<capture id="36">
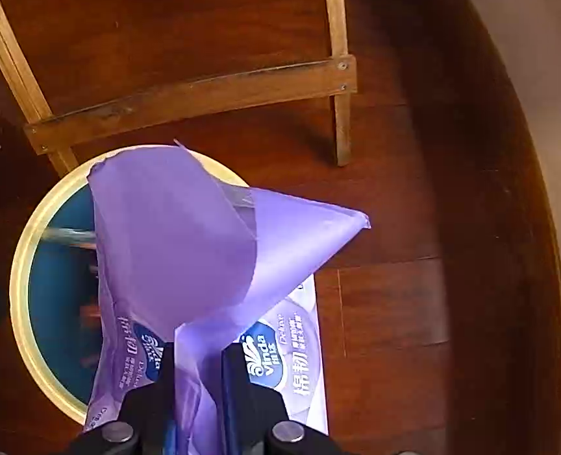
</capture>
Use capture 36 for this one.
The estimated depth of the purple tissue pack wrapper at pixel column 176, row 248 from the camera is four inches.
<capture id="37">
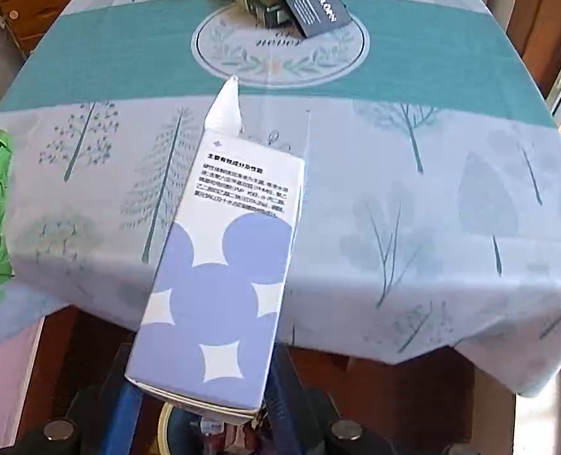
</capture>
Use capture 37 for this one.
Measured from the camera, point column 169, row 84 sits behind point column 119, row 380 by eleven inches.
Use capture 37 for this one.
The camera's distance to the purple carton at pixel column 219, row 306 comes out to four inches.
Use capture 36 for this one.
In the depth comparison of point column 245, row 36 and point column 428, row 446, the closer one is point column 428, row 446.
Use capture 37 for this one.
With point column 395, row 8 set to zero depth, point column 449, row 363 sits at fifteen inches.
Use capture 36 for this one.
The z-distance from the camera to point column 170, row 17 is twenty-five inches.
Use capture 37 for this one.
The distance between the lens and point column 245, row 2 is seventeen inches.
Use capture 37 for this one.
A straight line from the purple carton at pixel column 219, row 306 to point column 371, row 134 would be eleven inches long.
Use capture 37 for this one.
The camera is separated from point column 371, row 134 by thirteen inches.
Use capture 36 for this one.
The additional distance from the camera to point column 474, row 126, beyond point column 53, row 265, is ten inches.
